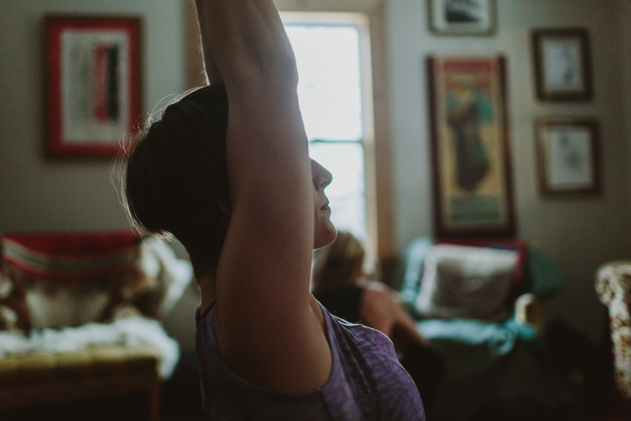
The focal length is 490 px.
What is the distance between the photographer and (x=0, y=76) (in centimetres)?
305

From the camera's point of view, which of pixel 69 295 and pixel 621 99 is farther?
pixel 621 99

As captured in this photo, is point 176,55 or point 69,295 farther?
point 176,55

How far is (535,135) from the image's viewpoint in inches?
141

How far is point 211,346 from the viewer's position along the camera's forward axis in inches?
14.1

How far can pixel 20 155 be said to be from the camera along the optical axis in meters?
3.05

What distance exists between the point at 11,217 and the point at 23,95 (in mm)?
771

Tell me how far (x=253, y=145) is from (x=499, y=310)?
260 cm

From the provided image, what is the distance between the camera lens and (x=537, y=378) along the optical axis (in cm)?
222

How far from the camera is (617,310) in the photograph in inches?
62.0

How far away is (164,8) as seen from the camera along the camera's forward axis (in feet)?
10.5

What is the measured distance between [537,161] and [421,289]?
146cm

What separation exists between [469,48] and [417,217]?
1.28 m

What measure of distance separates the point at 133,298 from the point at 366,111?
6.51ft

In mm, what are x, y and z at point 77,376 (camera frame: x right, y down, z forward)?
(-967, 677, 1980)

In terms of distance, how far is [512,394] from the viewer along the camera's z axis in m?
2.21

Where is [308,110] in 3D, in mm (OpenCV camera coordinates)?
(-44, -665, 3246)

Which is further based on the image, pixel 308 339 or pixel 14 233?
pixel 14 233

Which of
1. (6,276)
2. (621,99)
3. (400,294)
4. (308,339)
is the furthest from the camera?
(621,99)

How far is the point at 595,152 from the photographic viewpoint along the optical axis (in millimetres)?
3609

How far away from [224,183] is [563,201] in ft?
12.3

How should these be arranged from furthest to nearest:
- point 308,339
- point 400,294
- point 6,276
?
point 400,294
point 6,276
point 308,339

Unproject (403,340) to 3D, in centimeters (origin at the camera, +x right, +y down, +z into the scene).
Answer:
(23, 34, 129)
